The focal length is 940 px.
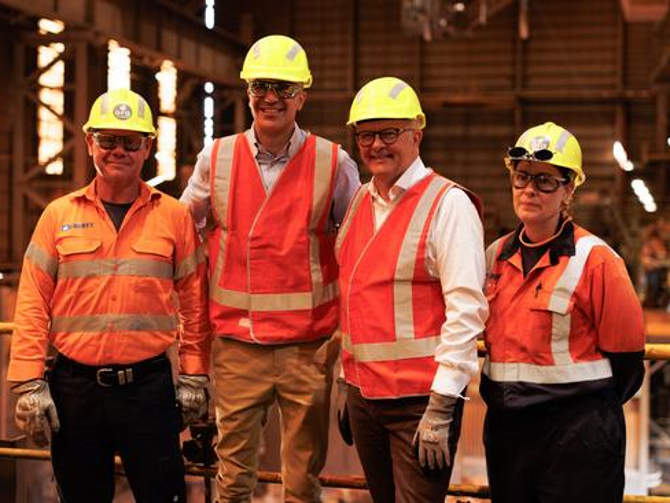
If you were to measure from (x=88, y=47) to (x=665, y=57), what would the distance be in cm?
1418

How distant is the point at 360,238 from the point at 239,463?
1138 millimetres

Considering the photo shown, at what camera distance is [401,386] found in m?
3.41

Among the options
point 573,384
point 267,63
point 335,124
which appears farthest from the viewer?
point 335,124

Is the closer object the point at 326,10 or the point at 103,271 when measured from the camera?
the point at 103,271

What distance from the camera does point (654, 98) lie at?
1151 inches

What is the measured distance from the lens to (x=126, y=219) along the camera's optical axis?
395cm

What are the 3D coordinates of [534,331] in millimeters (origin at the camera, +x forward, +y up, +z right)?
(3287, -281, 700)

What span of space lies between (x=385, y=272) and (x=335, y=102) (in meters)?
27.6

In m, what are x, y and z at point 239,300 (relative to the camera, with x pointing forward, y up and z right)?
(3.97, -0.21, -0.41)

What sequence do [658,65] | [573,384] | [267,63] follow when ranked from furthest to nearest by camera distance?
[658,65] → [267,63] → [573,384]

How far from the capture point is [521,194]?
3.40 meters

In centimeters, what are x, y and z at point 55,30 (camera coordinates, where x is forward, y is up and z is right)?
(1922, 455, -576)

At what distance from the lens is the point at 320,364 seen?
13.0 feet

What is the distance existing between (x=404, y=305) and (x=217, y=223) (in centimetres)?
107

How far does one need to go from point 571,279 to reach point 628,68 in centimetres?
2822

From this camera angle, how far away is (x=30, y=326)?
152 inches

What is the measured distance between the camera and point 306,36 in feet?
102

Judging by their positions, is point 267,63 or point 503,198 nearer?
point 267,63

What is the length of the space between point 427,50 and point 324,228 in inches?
1065

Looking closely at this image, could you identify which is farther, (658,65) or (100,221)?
(658,65)

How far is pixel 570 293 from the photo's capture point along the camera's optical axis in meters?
3.24

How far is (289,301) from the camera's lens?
393cm
